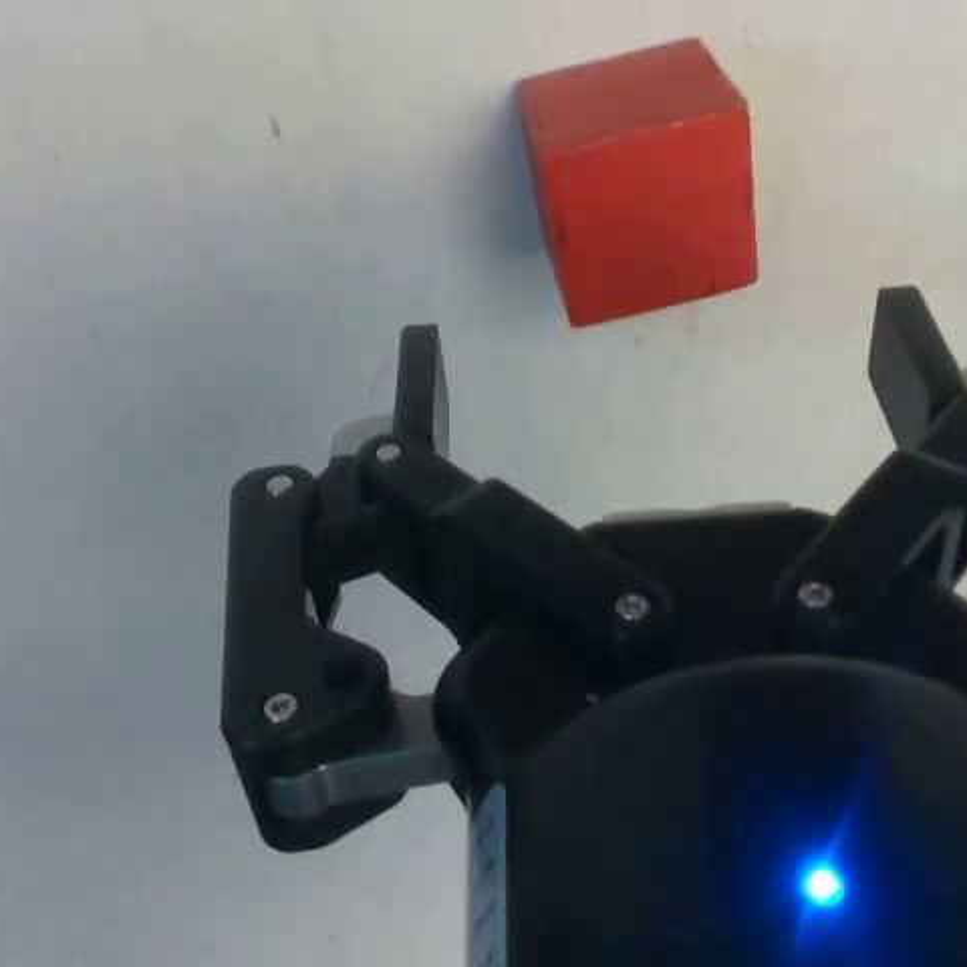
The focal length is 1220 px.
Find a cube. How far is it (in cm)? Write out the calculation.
Position in the image: (637, 178)
Opposite edges: (618, 55), (676, 302)
Size in the image = sqrt((676 - 618)^2 + (302 - 55)^2) = 254 px
Real size: about 6.5 cm
Depth = focal length * real size / size in the image = 1220 * 6.5 / 254 = 31.2 cm
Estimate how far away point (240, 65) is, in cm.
31.1
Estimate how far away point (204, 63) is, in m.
0.310
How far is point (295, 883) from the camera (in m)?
0.526
